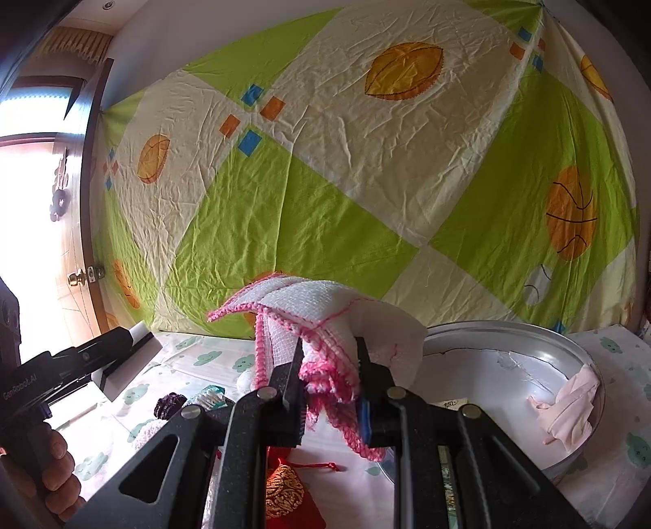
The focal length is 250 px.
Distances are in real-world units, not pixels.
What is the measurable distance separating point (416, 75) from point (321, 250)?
0.333 meters

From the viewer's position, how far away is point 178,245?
0.465 m

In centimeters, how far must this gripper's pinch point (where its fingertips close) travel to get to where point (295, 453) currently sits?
17.2

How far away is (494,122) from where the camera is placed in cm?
26.4

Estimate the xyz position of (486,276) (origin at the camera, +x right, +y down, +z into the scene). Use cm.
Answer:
(25.9, -0.7, 35.1)

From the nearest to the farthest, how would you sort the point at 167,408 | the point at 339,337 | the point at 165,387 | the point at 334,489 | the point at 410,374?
the point at 339,337 < the point at 410,374 < the point at 334,489 < the point at 167,408 < the point at 165,387

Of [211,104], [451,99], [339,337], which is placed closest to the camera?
[339,337]

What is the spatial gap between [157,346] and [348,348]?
5.88 inches

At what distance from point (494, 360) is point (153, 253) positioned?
0.726m

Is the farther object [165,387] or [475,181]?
[165,387]

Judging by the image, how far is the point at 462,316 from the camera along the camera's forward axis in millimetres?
379

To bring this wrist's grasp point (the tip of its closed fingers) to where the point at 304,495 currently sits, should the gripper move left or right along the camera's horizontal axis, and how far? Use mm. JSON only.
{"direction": "left", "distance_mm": 20}

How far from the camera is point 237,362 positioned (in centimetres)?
42.9

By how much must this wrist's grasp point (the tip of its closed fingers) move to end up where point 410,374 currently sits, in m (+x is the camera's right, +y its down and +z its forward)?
(0.047, 0.019, 0.005)

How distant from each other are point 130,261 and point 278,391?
0.723 metres

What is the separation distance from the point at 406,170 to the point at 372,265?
15.4cm

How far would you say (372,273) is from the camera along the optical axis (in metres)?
0.386

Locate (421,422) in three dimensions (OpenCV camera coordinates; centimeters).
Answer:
(2.8, 4.2, 6.2)

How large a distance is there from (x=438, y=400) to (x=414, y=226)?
24.1 centimetres

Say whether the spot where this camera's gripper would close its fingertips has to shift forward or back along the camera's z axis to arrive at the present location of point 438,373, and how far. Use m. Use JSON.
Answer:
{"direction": "forward", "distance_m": 0.175}

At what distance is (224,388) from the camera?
1.134 ft

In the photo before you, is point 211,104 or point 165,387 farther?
point 211,104

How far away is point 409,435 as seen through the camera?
5.7 cm

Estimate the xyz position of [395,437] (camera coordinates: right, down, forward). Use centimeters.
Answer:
(2.1, 4.9, 6.5)

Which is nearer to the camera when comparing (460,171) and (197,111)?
(460,171)

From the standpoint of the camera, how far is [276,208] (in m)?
0.386

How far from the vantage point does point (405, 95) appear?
0.291m
